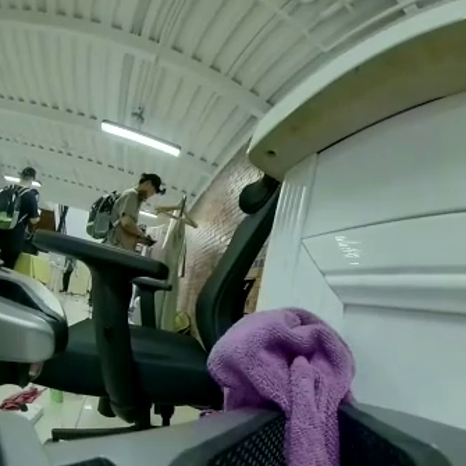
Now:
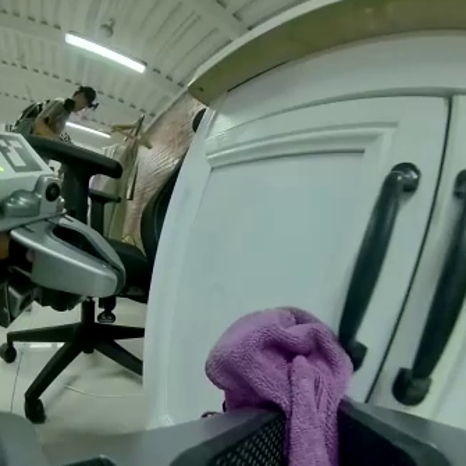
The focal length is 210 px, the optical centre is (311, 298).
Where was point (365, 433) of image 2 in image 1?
on the gripper
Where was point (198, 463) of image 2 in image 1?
on the gripper
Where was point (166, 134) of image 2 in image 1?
[209, 212]
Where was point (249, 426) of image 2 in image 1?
on the gripper
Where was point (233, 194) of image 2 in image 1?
[450, 401]
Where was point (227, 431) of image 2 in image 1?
on the gripper
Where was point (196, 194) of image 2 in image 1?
hidden
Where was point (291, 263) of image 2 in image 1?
out of view
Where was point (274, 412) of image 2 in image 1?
on the gripper
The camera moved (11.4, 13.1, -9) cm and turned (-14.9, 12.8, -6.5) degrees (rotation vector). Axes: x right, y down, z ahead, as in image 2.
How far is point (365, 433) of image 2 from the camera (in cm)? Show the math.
Match in image 1: it moves with the camera, so can't triangulate
Depth by eye ≈ 7.6 cm
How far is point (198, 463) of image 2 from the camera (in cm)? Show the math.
Match in image 1: it moves with the camera, so can't triangulate
Depth by eye ≈ 4.8 cm
